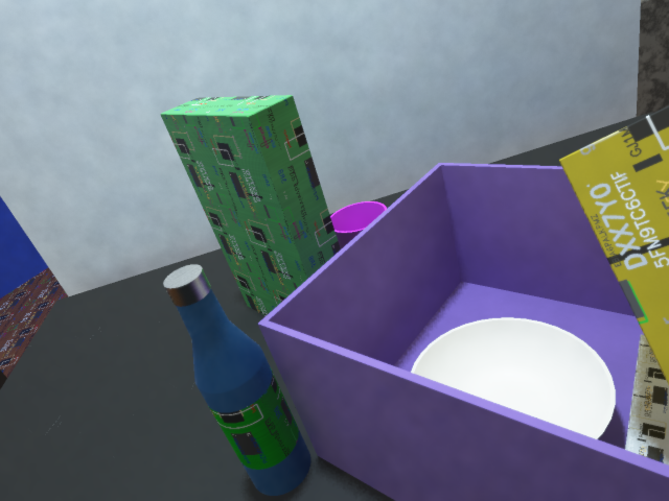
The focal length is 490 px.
What's the straight distance from the bottle at pixel x=239, y=387 over to the spot at x=480, y=340?
a) 10.4 centimeters b) 16.1 centimeters c) 24.9 centimeters
Answer: c) 24.9 centimeters
What's the straight distance from the spot at x=444, y=253 over to the box at pixel x=256, y=190?
a) 8.2 centimeters b) 16.9 centimeters c) 24.2 centimeters d) 11.8 centimeters
Answer: c) 24.2 centimeters
What's the straight distance from the spot at x=584, y=137 over to the spot at x=407, y=362?
a) 63.4 centimeters b) 31.5 centimeters c) 15.7 centimeters
Answer: a) 63.4 centimeters
What's the straight distance from the spot at x=529, y=341 over to the spot at x=52, y=303?
a) 266.4 centimeters b) 409.3 centimeters
Answer: a) 266.4 centimeters
Tell me the distance from the viewpoint to the bottle at pixel x=239, y=387.
a) 79.5 centimeters b) 38.4 centimeters c) 18.5 centimeters d) 164.5 centimeters
Answer: b) 38.4 centimeters
Camera distance of the box at pixel x=256, y=190?
a) 24.7 centimeters b) 11.9 centimeters c) 5.8 centimeters d) 51.1 centimeters
Answer: d) 51.1 centimeters
Determine whether the spot at x=52, y=303 is positioned farther from the camera than the spot at x=444, y=253.
a) Yes b) No
Answer: a) Yes
Check whether the distance from the camera to the spot at x=584, y=137 exceeds 40 centimeters.
a) No b) Yes
Answer: b) Yes
